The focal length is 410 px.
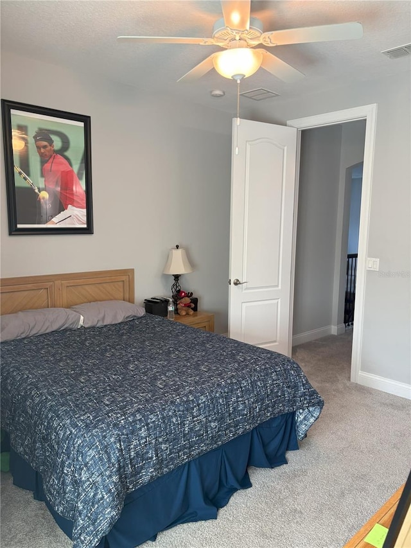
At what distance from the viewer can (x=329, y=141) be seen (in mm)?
5102

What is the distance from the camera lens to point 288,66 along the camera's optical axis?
8.04ft

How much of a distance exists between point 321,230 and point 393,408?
2.51 meters

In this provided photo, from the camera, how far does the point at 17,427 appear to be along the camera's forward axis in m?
2.08

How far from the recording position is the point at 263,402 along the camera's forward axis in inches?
92.3

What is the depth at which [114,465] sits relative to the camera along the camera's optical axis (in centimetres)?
166

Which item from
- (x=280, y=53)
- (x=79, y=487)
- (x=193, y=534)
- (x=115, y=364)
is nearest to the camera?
(x=79, y=487)

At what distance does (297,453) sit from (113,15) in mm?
2918

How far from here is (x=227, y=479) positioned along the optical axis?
7.36 feet

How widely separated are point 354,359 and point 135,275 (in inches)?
87.3

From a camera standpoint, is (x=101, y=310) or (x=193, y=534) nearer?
(x=193, y=534)

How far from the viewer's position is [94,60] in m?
3.09

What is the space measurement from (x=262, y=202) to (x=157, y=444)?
271 centimetres

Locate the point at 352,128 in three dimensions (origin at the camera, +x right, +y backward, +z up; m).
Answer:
(1.86, -5.18, 1.84)

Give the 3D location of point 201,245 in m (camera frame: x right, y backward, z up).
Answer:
(-0.05, -4.46, 0.32)

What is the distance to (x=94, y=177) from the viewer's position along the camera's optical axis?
11.5 feet

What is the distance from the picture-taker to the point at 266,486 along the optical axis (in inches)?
91.9

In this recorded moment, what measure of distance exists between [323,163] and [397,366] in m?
2.66

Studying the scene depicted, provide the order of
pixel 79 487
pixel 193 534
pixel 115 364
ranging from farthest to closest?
pixel 115 364
pixel 193 534
pixel 79 487

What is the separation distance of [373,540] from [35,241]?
290 cm

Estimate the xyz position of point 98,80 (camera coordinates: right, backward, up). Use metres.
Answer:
(-0.91, -3.46, 1.64)

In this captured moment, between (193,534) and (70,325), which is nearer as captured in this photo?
(193,534)
